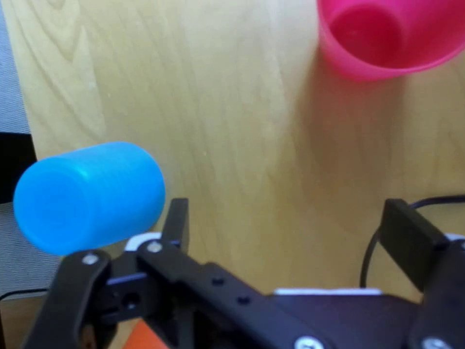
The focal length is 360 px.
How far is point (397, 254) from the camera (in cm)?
14.7
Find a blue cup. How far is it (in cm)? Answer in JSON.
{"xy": [91, 193], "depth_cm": 19.6}
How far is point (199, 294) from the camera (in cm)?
8.7
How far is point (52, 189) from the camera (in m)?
0.200
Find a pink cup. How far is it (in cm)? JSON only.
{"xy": [387, 38], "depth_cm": 23.9}
